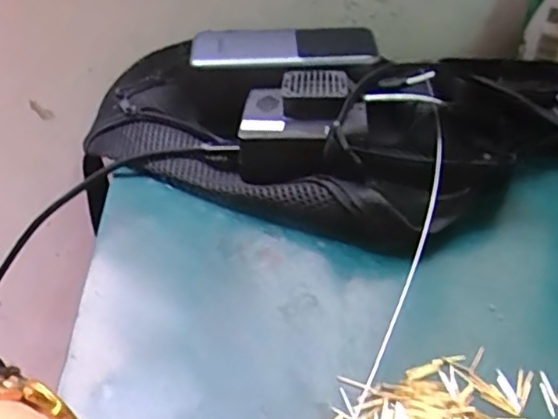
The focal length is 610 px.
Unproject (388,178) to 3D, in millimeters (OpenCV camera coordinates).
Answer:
(60, -17, 336)

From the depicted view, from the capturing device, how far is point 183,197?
377mm

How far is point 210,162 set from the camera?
0.391m

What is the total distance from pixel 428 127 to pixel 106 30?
0.950 feet

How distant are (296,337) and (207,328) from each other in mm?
44

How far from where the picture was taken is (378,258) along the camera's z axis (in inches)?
12.81

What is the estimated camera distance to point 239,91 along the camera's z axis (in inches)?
16.62

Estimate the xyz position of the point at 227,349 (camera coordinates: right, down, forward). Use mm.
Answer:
(-24, 65, 283)

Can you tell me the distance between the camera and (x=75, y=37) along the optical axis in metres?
0.508

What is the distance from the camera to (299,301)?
303mm

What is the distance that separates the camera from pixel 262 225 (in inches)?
13.81

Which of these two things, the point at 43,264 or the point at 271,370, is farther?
the point at 43,264

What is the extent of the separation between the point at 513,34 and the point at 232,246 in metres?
0.306

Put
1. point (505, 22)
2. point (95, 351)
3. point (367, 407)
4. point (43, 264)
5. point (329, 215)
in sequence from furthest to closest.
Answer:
point (43, 264) → point (505, 22) → point (329, 215) → point (95, 351) → point (367, 407)

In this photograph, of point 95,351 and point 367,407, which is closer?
point 367,407

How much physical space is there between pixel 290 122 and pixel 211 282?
11.1 cm

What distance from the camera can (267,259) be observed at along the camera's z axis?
330 mm

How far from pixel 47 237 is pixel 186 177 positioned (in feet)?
1.102

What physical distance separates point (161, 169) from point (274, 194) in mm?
86

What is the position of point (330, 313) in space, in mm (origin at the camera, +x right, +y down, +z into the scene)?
(25, 50, 296)

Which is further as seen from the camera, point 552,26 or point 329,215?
point 552,26

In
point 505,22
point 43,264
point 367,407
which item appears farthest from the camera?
point 43,264

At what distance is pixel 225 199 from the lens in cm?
36.5
